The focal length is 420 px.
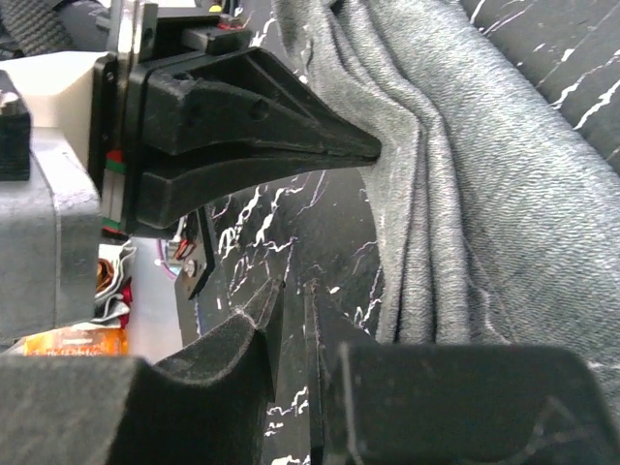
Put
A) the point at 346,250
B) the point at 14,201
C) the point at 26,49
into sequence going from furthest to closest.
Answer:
the point at 346,250
the point at 26,49
the point at 14,201

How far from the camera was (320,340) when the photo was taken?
0.286 ft

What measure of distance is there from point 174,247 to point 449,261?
0.404 m

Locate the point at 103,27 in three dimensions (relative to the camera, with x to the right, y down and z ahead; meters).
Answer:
(-0.073, -0.073, 0.149)

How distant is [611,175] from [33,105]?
0.537 feet

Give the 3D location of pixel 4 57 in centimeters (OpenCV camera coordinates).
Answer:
(-10.8, -6.2, 14.8)

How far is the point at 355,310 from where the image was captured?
234mm

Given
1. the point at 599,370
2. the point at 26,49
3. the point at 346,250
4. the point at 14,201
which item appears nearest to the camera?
the point at 14,201

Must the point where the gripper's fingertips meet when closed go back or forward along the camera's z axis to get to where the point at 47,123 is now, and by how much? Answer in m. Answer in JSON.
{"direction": "back", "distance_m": 0.040}

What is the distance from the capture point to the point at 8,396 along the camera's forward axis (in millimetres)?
31

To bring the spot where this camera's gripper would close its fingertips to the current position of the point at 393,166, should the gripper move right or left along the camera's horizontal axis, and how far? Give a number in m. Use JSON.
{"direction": "right", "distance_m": 0.046}

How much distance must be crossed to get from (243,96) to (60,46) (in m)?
0.066

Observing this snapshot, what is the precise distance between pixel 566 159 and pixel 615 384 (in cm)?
6.8

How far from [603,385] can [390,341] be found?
0.264ft

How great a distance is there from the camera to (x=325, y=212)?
268 mm

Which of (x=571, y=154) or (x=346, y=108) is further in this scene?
(x=346, y=108)

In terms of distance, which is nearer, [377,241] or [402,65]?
[402,65]

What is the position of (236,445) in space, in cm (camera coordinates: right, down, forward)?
(-1.1, 3.3, 6.4)

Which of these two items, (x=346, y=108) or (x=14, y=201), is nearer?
(x=14, y=201)

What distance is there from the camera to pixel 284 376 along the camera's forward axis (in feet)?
0.939

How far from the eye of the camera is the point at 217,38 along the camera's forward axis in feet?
0.542

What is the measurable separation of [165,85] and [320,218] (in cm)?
15.9

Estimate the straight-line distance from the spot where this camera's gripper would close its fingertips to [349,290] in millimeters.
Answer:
97

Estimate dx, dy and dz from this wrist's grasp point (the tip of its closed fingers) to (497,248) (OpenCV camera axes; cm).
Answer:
(7.6, -1.3, 0.5)

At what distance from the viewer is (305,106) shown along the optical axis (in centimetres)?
20.7

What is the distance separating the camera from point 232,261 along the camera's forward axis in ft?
1.250

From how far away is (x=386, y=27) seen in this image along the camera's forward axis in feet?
0.651
